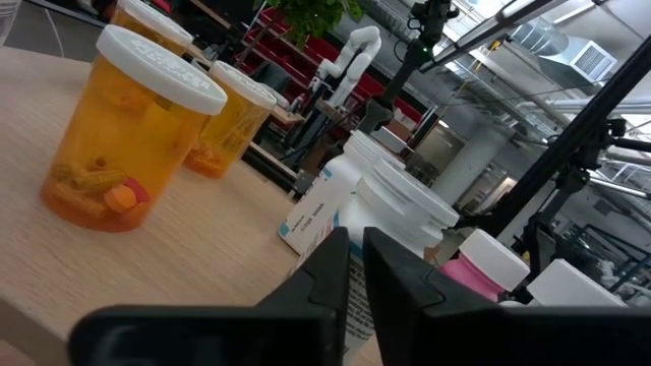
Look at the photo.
Judging by eye, the pink bottle at column 489, row 268 is 21 cm from the camera.
To line the gripper up with the small orange bottle at column 136, row 16, it should move 13 cm to the left and 8 cm up.
Relative to the jaws, the side-to-side position of the pink bottle at column 489, row 268 is 9 cm to the right.
